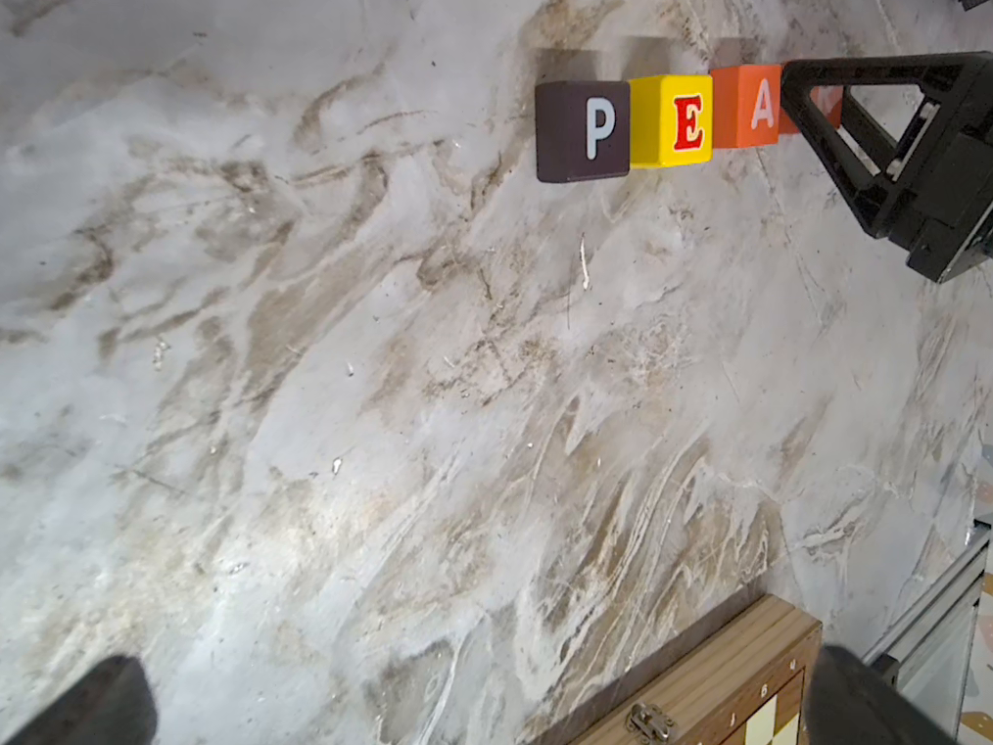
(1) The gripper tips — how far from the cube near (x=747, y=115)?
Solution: 9.1 inches
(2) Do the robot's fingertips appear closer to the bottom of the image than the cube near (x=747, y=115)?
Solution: yes
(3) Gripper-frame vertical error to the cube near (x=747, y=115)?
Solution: 1.4 inches up
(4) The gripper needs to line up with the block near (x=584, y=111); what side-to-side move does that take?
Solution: 1.3 inches to the right
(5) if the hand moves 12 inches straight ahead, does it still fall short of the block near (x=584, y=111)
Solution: no
